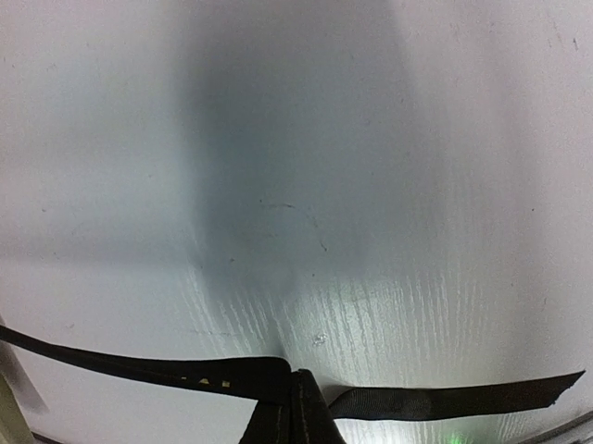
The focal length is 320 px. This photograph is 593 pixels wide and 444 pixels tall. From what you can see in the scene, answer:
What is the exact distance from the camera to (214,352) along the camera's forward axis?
0.15 meters

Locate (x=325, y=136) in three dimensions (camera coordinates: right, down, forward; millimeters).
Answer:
(13, -32, 114)

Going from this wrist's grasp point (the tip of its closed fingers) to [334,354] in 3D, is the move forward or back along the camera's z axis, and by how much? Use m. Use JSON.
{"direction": "forward", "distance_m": 0.044}

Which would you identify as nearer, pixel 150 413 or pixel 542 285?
pixel 542 285

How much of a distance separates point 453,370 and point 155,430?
0.19m

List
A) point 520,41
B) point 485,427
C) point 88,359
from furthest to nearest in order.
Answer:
point 88,359 > point 485,427 > point 520,41

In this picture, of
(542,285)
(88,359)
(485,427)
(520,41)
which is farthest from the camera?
(88,359)

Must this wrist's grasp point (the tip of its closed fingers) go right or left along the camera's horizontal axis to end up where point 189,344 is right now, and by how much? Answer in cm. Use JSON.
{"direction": "left", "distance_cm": 5.3}

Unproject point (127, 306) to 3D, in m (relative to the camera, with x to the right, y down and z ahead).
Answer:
(-0.084, 0.044, 0.148)

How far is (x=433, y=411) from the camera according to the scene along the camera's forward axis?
142 mm

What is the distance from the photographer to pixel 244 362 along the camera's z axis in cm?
14.6

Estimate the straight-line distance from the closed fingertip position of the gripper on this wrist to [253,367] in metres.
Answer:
0.06

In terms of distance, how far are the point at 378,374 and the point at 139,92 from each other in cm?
16.8

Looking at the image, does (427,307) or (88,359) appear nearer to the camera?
(427,307)

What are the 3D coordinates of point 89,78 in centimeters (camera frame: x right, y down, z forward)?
(-9.4, -6.8, 11.9)

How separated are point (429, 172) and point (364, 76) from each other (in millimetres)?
43

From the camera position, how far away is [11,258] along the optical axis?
15.6cm

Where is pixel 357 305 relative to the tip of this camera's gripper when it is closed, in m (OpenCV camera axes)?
(0.026, -0.016, 0.036)

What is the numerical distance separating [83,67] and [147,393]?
0.19 meters

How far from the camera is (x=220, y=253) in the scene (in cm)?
13.2

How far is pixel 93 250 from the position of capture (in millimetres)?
142

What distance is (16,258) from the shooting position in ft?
0.51

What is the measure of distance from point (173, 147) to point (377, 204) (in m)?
0.08

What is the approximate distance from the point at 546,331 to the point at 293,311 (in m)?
0.13

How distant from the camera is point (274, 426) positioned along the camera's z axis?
0.06 m

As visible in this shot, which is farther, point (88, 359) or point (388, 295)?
point (88, 359)

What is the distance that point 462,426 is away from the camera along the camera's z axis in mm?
143
